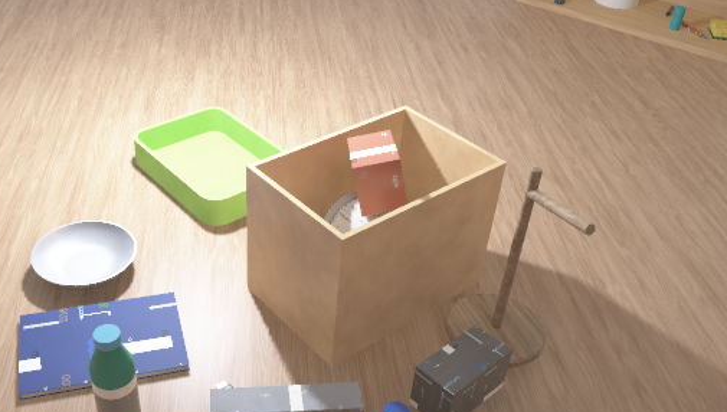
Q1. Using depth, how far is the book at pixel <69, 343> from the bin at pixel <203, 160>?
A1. 20.0 inches

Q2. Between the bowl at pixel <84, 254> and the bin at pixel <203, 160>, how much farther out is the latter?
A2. 9.9 inches

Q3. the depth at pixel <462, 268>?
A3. 45.6 inches

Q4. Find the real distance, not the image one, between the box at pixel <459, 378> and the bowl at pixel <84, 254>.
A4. 24.4 inches

